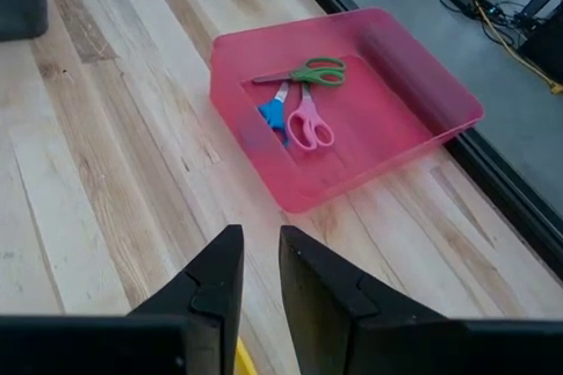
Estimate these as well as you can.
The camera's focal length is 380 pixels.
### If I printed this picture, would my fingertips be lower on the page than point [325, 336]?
No

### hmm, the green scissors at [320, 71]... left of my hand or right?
Right

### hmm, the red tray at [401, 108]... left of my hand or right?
Right

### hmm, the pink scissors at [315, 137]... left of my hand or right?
Right

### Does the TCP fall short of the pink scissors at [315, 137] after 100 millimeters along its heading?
Yes

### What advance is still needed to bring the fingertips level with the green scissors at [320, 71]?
38.2 centimeters

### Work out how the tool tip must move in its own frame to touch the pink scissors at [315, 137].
Right 8.3 centimeters / down 4.7 centimeters / forward 29.7 centimeters

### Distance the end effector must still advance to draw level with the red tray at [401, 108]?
38.2 centimeters

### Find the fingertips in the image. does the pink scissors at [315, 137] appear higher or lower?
Higher

